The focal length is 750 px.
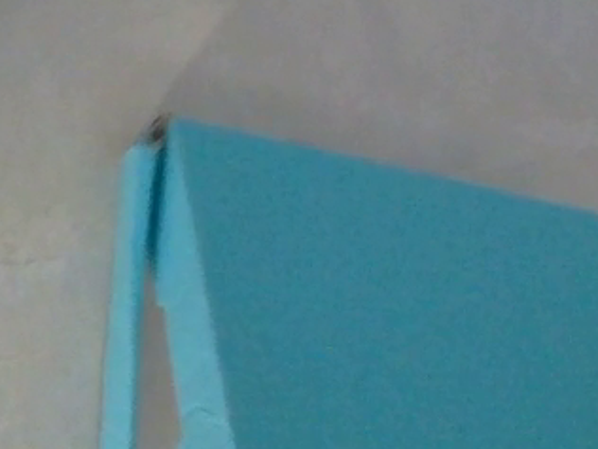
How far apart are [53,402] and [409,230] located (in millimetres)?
121

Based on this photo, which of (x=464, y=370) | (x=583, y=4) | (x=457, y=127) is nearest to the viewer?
(x=464, y=370)

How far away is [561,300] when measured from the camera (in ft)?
0.843

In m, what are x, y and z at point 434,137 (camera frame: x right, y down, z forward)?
(0.053, -0.034, 0.300)

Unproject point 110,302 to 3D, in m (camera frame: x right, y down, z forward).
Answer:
(-0.057, 0.024, 0.225)

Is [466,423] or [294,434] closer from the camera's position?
[294,434]

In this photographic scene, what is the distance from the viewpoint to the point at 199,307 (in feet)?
0.608

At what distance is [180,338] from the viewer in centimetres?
19.4

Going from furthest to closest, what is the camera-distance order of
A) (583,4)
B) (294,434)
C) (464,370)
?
(583,4), (464,370), (294,434)

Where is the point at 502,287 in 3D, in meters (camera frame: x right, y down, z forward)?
(0.067, 0.021, 0.244)

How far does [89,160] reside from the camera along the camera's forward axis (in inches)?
8.79

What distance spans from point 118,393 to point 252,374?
6.4cm

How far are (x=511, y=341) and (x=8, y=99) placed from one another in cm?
16.4

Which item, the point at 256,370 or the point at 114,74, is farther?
the point at 114,74

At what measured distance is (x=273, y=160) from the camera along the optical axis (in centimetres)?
22.5

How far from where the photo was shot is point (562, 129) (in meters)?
0.343

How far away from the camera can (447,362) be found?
208mm

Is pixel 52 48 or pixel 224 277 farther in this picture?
pixel 52 48

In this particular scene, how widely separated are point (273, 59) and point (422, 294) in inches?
3.79

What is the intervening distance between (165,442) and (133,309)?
0.156 feet

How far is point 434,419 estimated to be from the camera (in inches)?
7.58

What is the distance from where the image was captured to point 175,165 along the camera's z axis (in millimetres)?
209

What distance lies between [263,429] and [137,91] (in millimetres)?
117
